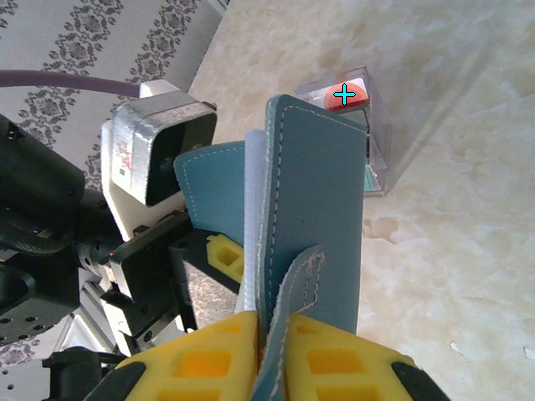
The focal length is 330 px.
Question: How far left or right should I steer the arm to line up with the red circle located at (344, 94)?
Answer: Right 8.5 cm

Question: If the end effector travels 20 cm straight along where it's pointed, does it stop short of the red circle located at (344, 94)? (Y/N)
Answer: Y

